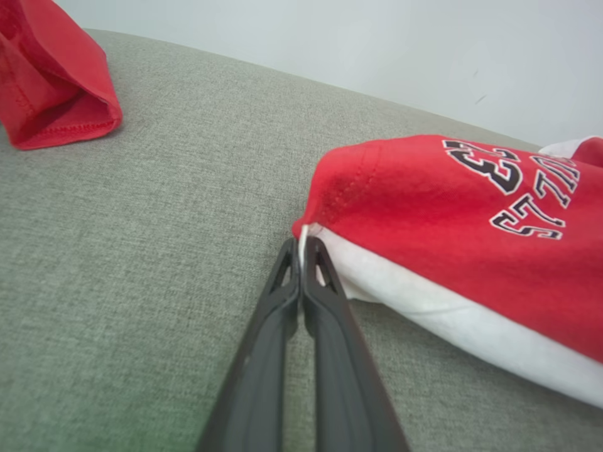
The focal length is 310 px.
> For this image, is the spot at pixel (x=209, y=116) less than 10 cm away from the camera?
no
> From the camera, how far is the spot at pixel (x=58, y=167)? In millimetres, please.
141 mm
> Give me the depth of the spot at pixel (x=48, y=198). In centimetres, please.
13 cm
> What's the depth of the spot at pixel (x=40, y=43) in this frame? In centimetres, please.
14 cm
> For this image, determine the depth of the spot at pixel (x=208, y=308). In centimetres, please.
11 cm
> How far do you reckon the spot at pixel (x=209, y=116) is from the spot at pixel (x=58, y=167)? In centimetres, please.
9 cm
